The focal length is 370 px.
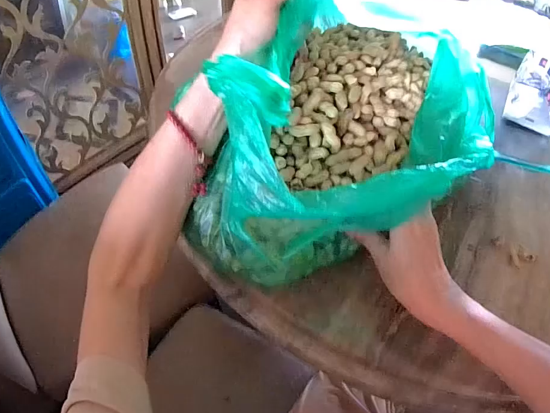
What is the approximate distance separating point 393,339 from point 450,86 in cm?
29.4

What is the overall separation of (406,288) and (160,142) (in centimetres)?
23.9

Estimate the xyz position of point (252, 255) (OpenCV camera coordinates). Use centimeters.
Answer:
(-2.0, 4.2, 31.8)

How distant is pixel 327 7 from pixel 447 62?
19.2cm

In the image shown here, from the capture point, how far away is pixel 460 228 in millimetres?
403

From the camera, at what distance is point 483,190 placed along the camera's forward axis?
44.0cm

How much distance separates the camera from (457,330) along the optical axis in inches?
10.55

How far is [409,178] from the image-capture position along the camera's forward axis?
0.270 meters

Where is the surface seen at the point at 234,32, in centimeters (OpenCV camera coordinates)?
(-3.8, -13.7, 27.3)

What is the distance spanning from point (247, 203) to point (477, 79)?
33.7cm

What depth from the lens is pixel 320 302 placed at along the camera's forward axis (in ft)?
1.192

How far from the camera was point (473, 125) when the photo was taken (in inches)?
14.62

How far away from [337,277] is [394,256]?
0.283ft

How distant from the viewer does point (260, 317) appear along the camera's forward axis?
1.250 ft

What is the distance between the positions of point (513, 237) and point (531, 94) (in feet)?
0.756

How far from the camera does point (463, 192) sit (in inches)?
17.44

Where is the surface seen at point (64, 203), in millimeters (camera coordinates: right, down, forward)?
(-696, 6, 1065)

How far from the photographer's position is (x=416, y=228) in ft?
0.995
